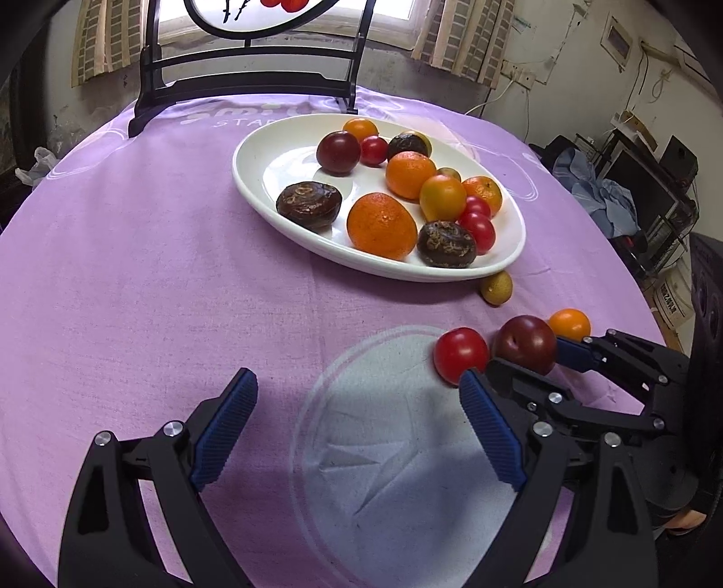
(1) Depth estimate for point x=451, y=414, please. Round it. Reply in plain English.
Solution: From the viewpoint of this photo, point x=451, y=414 is 0.13 metres away.
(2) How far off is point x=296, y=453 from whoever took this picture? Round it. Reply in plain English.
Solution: The distance from the camera to point x=296, y=453 comes out to 0.11 metres.
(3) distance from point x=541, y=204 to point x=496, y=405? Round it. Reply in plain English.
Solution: Between point x=541, y=204 and point x=496, y=405, the distance is 0.36 metres.
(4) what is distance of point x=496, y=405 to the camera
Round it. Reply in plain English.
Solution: Measured from the camera, point x=496, y=405 is 0.08 metres away.
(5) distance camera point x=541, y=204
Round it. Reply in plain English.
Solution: Relative to the camera, point x=541, y=204 sits at a depth of 0.31 metres.
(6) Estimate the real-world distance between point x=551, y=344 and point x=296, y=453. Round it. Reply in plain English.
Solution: A string stretched from point x=551, y=344 to point x=296, y=453 would measure 0.15 metres.
